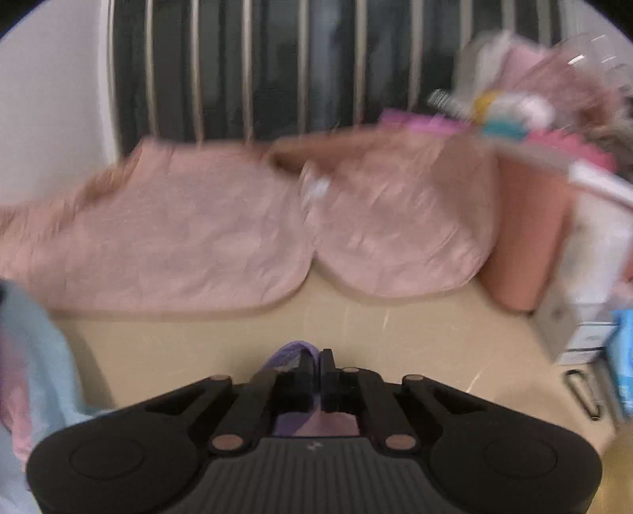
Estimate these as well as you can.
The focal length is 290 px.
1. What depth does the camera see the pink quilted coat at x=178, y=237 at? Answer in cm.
34.6 cm
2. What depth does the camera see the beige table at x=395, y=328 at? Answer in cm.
23.0 cm
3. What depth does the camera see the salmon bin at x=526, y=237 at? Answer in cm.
20.2 cm
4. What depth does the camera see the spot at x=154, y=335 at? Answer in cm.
22.2 cm
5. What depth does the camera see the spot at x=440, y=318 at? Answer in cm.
23.9 cm
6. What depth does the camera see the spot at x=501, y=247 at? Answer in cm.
22.9 cm
